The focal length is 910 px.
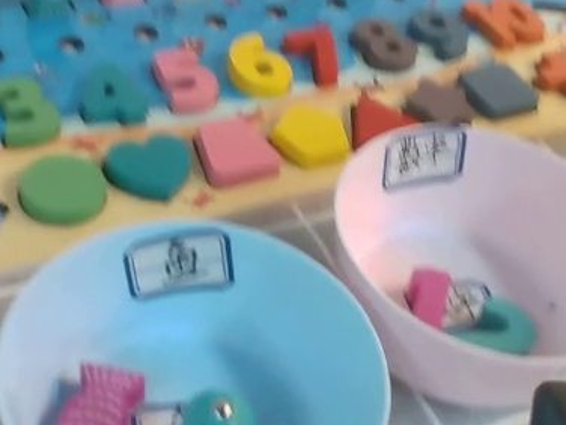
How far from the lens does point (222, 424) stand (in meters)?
0.29

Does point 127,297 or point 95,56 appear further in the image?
point 95,56

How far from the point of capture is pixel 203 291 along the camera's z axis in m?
0.33

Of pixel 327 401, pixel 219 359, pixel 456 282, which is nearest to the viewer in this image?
pixel 327 401

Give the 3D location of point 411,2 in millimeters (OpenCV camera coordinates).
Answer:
(73, -119, 527)

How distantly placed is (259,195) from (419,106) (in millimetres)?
102

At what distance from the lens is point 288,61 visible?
46.6 centimetres

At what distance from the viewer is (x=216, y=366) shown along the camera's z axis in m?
0.33

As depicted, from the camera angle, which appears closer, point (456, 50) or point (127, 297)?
point (127, 297)

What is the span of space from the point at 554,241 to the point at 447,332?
0.201 feet

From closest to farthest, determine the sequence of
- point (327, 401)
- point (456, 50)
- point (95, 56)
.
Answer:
point (327, 401), point (95, 56), point (456, 50)

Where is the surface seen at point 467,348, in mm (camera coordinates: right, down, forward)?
(60, 44, 296)

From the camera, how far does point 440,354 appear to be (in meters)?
0.30

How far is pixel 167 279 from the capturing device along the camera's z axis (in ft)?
1.06

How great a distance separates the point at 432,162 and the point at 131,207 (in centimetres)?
12.6

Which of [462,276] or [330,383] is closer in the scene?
[330,383]

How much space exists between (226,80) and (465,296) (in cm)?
16.0

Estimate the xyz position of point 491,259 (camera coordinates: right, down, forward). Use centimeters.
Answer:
(8.9, 2.0, 39.1)

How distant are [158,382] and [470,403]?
0.361 feet

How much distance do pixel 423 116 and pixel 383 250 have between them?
0.298ft

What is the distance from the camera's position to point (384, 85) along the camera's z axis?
0.47m

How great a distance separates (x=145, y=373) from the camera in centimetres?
32.1

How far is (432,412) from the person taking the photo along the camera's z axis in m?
0.33
